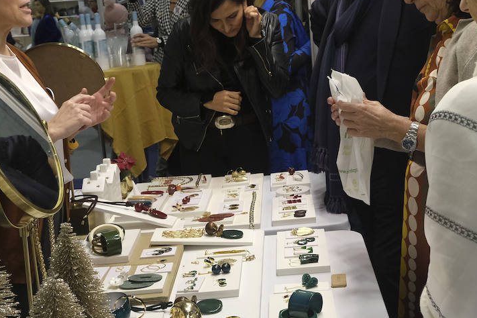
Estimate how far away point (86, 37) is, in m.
5.63
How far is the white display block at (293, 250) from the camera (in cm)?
195.9
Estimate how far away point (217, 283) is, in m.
1.85
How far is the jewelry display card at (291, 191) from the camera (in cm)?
264.9
